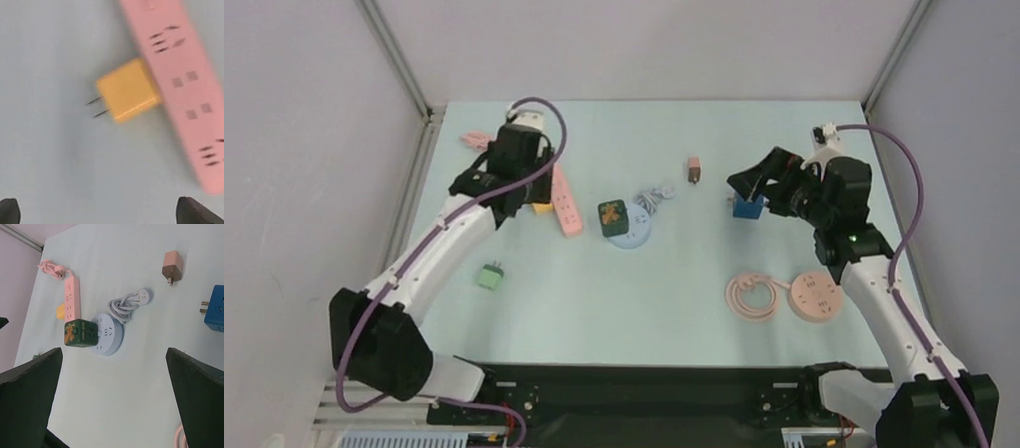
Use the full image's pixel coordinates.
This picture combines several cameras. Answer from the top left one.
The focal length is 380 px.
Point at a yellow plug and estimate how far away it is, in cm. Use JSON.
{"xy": [124, 91], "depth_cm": 30.9}
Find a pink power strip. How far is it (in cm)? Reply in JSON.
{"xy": [183, 71], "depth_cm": 29.8}
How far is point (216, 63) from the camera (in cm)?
31.9
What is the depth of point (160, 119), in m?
0.328
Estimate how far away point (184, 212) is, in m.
0.135
